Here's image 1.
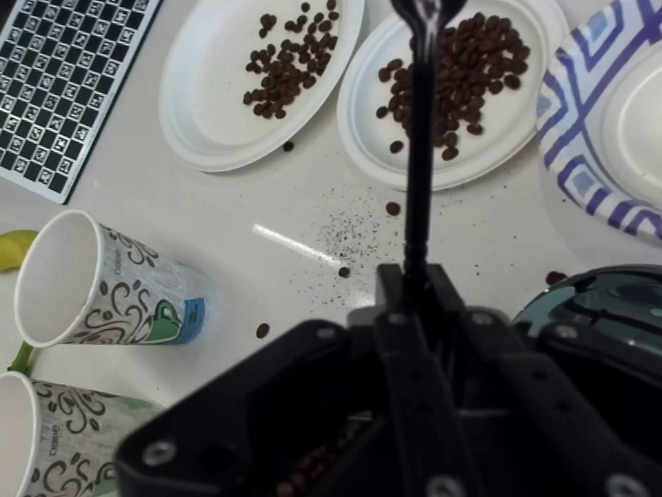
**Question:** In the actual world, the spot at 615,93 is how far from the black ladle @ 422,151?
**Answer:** 7.4 in

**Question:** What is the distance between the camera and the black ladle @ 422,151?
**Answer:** 5.7 in

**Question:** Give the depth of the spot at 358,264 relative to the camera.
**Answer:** 13.0 in

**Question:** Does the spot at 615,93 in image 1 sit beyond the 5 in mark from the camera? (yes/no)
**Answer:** yes

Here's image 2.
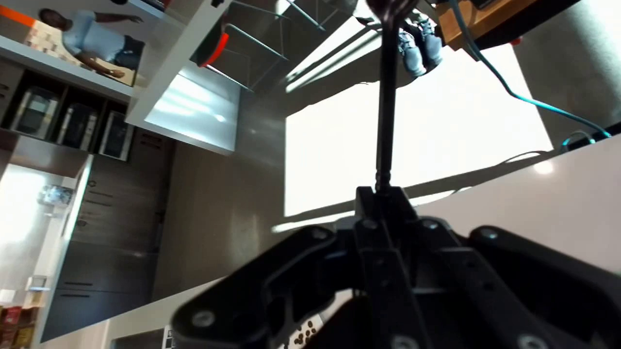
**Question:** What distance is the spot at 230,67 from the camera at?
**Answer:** 139.2 in

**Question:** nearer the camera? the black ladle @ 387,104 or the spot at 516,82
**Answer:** the black ladle @ 387,104

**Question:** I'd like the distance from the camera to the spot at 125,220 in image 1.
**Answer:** 18.6 in

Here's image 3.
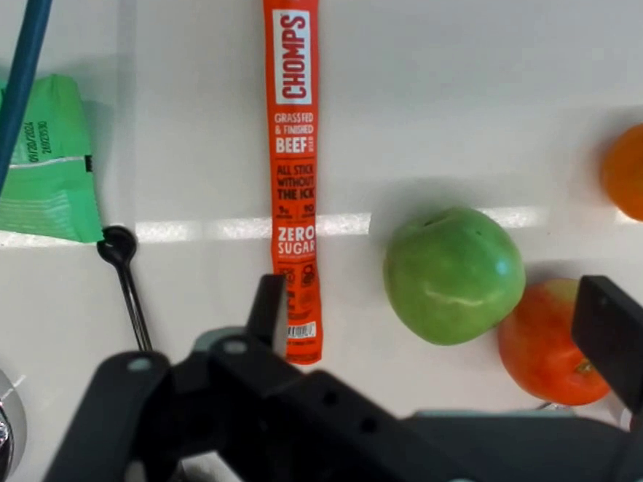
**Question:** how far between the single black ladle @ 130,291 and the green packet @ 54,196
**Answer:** 2.7 in

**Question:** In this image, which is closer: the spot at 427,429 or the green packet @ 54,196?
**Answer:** the spot at 427,429

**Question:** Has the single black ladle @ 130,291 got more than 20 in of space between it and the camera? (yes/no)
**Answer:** no

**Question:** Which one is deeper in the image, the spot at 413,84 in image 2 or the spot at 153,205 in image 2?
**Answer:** the spot at 153,205 in image 2

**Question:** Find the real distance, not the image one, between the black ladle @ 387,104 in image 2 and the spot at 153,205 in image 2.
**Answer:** 189.5 in

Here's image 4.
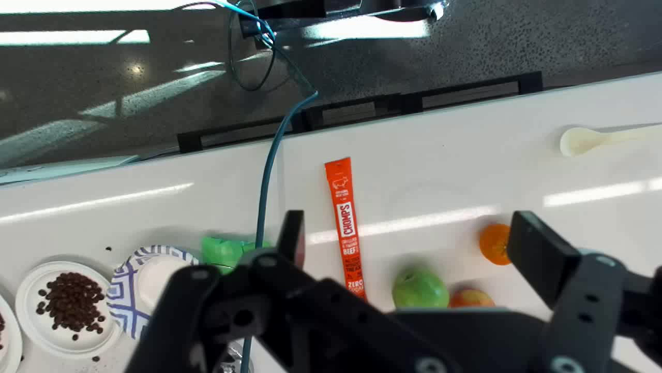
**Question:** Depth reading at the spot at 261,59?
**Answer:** 51.0 in

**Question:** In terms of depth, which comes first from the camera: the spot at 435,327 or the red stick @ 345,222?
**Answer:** the spot at 435,327

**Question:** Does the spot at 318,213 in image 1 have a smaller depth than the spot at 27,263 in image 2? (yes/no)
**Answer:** yes

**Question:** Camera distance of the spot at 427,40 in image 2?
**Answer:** 66.8 in

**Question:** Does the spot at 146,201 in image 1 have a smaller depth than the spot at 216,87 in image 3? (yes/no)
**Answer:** no

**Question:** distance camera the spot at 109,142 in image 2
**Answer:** 178.9 in

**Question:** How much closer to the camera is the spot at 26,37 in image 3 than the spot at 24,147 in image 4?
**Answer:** 45.6 in

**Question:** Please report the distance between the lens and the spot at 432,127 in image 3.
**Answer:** 11.7 in

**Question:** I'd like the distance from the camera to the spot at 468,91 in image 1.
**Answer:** 12.6 in

